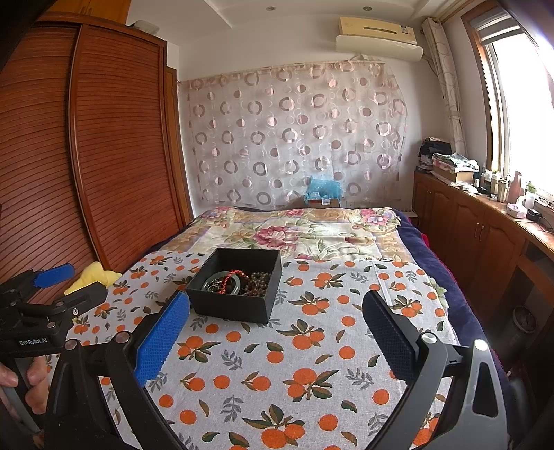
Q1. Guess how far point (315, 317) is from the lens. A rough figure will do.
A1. approximately 0.30 metres

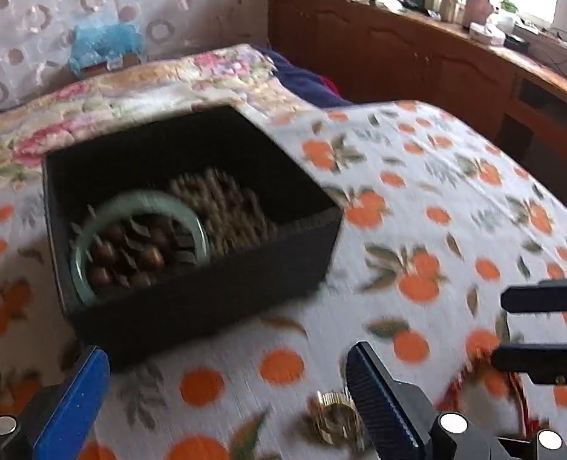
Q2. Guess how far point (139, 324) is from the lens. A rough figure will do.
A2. approximately 0.14 metres

